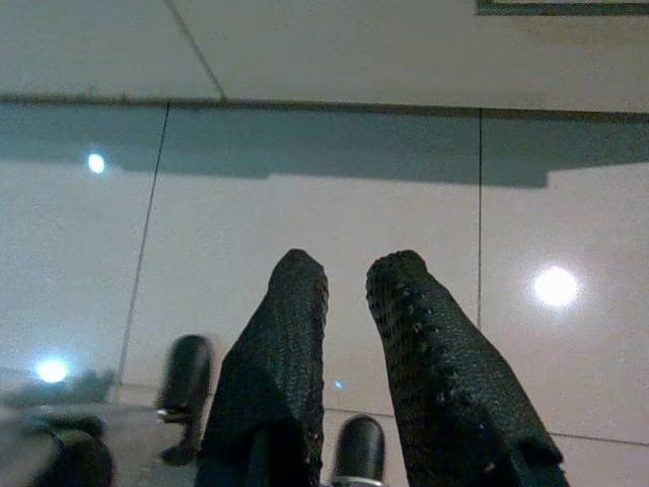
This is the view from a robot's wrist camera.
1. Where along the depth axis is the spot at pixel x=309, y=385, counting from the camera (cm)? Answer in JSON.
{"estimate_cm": 6.1}
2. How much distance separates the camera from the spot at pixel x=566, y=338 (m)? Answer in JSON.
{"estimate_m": 0.658}
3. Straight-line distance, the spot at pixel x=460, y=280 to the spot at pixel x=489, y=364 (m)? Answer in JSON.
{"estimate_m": 0.645}
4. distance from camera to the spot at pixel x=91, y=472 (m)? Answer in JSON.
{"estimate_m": 0.347}
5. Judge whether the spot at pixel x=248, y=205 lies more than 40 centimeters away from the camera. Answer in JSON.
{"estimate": true}
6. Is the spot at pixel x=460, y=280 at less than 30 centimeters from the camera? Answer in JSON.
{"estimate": false}
